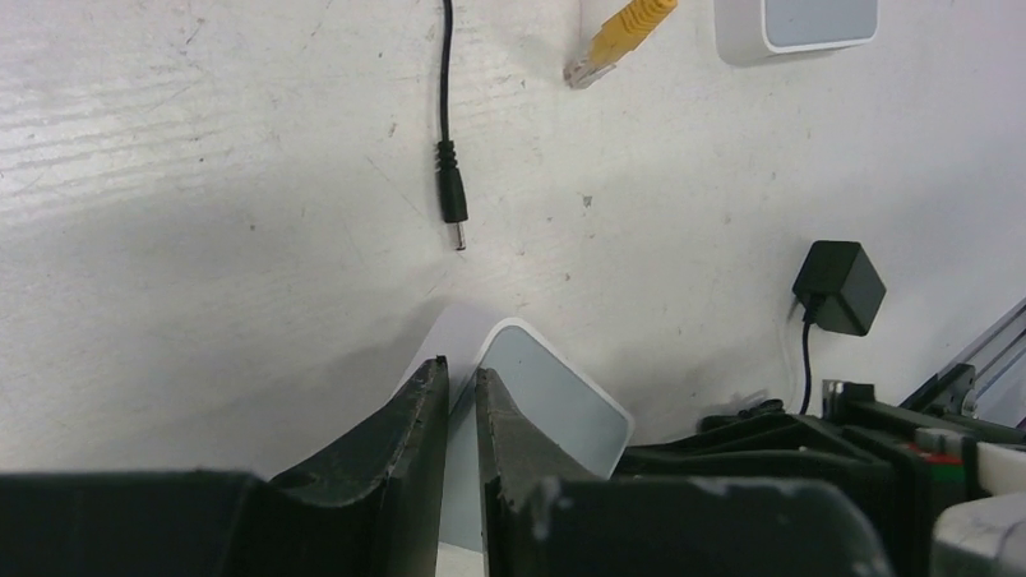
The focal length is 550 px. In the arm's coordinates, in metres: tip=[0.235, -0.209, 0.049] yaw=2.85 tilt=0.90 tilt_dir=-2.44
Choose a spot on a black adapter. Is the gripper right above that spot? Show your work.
Black adapter: at (840, 290)
Spot straight below the gripper: (395, 346)
Offset right in the picture ~ 0.246 m
Offset up in the picture ~ 0.006 m
Picture right, in the arm's axes = (cos(yaw), sin(yaw)) = (cos(2.85), sin(2.85)) = (-0.958, 0.287)
Picture up, in the arm's axes = (-sin(yaw), cos(yaw)) = (-0.287, -0.958)
Move = offset right * picture right + offset up * picture up = 0.246 * (-0.958, 0.287) + 0.006 * (-0.287, -0.958) = (-0.237, 0.065) m
New position = tip + move = (0.235, -0.209) + (-0.237, 0.065) = (-0.002, -0.144) m
Length of the move = sqrt((-0.237)**2 + 0.065**2) = 0.246 m
Lined up (within 0.02 m)? 0.246 >= 0.02, so no
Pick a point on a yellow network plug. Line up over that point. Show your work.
Yellow network plug: at (629, 26)
Spot straight below the gripper: (395, 346)
Offset right in the picture ~ 0.070 m
Offset up in the picture ~ 0.105 m
Picture right, in the arm's axes = (cos(yaw), sin(yaw)) = (cos(2.85), sin(2.85)) = (-0.958, 0.287)
Picture up, in the arm's axes = (-sin(yaw), cos(yaw)) = (-0.287, -0.958)
Move = offset right * picture right + offset up * picture up = 0.070 * (-0.958, 0.287) + 0.105 * (-0.287, -0.958) = (-0.097, -0.081) m
New position = tip + move = (0.235, -0.209) + (-0.097, -0.081) = (0.138, -0.290) m
Length of the move = sqrt((-0.097)**2 + (-0.081)**2) = 0.126 m
Lined up before moving (within 0.02 m)? 0.126 >= 0.02, so no
